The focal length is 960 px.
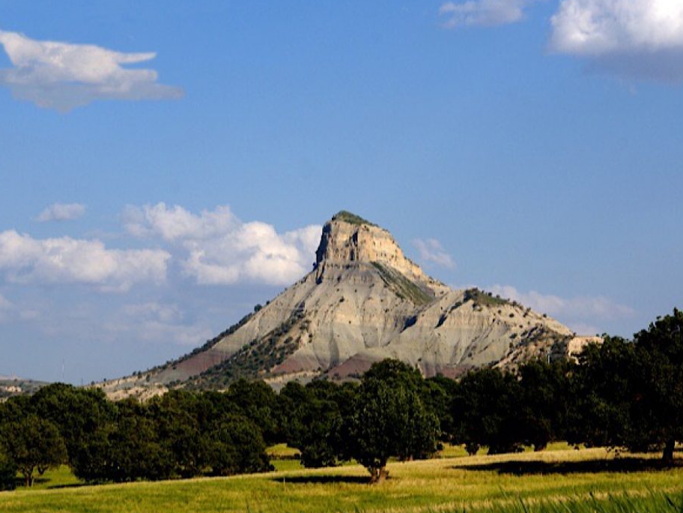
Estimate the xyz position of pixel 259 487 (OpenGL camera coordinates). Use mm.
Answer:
(-6027, -16984, -70675)

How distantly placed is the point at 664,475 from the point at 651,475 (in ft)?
3.01

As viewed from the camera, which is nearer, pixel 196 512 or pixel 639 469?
pixel 196 512

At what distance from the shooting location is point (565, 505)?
9.59m

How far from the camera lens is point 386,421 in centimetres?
7735

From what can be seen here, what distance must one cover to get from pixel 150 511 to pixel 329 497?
11.7m

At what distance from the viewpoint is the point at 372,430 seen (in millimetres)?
76847

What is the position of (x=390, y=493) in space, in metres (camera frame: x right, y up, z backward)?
(3.28, -15.79, -64.22)

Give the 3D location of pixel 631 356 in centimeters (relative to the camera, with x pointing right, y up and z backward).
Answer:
(2165, -746, -7169)

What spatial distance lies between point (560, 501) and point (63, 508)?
5609cm

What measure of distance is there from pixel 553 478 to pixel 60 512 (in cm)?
3230

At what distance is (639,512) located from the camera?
859 centimetres

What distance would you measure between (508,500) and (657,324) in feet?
220

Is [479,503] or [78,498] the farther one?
[78,498]

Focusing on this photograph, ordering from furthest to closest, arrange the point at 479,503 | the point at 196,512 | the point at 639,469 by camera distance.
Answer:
the point at 639,469
the point at 196,512
the point at 479,503

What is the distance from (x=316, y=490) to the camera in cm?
6773

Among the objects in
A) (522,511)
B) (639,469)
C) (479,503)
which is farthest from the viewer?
(639,469)

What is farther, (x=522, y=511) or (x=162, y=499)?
(x=162, y=499)

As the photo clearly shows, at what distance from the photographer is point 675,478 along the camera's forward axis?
57.3 metres

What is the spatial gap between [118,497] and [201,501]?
6.42 meters

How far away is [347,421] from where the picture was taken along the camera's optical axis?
79.7 meters

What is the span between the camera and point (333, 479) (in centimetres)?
7716

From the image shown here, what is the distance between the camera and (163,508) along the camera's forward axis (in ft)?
197
